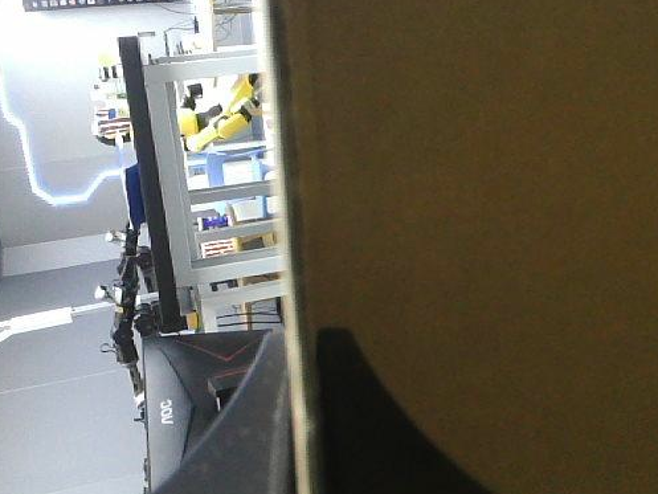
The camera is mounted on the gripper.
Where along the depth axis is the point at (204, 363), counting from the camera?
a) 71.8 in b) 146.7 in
a)
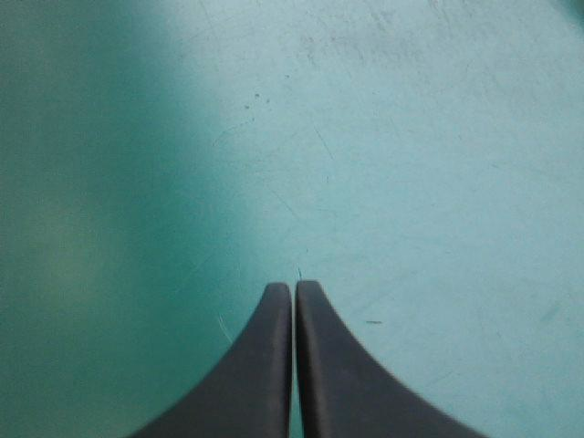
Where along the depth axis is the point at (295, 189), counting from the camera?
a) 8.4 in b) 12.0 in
b)
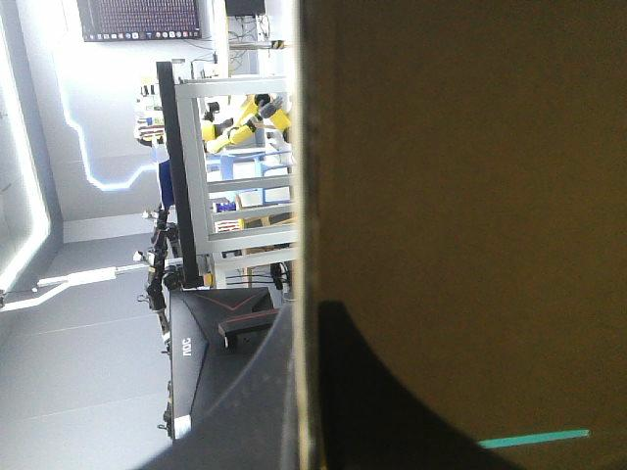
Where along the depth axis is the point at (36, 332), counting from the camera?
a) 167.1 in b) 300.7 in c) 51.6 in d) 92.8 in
a)
